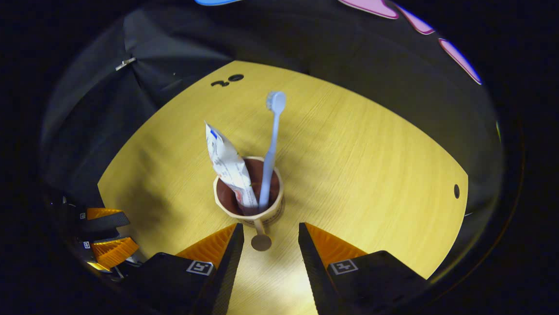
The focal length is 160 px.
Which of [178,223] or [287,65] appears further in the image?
[287,65]

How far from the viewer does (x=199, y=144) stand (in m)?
0.303

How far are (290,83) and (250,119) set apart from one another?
19.3 cm

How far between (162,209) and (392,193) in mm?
449

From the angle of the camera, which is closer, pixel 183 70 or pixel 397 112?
pixel 397 112

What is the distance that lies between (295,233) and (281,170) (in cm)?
12.1

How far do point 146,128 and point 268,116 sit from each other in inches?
15.73

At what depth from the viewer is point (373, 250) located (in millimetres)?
183

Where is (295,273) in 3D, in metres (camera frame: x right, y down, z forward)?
(0.029, 0.199, 0.174)

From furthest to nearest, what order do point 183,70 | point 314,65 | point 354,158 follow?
1. point 183,70
2. point 314,65
3. point 354,158

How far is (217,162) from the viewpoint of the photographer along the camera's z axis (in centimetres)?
13.7

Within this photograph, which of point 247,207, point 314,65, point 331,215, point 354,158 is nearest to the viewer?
point 247,207

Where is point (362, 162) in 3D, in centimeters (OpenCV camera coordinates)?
(16.3, 1.0, 27.3)

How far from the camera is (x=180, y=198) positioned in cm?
23.8

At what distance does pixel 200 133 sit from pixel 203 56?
442 millimetres

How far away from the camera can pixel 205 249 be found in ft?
0.275

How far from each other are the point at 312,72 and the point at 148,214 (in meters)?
0.588

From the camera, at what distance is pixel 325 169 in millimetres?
269

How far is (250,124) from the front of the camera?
32.5cm

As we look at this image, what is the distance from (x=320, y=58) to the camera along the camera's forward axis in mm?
325

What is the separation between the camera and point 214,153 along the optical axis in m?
0.132

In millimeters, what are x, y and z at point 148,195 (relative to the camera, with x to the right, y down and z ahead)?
(-281, 94, 238)

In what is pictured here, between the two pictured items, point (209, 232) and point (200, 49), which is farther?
point (200, 49)
